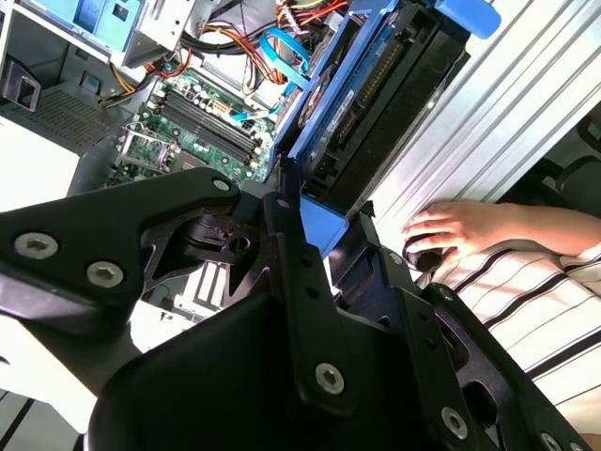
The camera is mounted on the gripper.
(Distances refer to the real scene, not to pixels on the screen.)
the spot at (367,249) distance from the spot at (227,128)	16.1 inches.
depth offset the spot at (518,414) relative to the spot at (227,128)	-16.1 inches.
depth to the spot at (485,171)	21.8 inches.
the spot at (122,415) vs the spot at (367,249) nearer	The spot at (122,415).
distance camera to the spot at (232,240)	4.4 inches.
